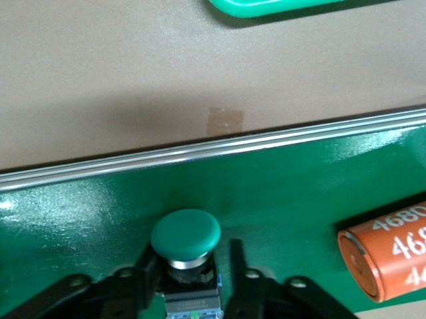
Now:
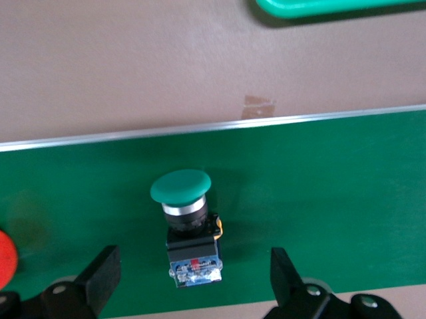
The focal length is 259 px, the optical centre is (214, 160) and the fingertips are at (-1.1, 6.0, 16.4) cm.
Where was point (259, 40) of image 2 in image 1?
[219, 42]
